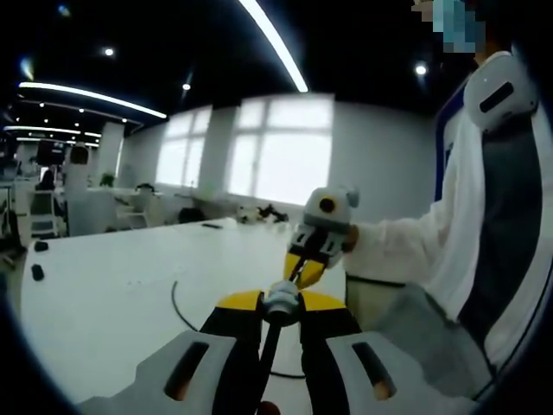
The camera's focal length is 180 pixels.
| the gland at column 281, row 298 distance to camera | 9 centimetres |
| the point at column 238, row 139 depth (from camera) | 290 centimetres |
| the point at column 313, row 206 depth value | 29 centimetres |
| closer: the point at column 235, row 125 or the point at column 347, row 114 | the point at column 347, row 114 |
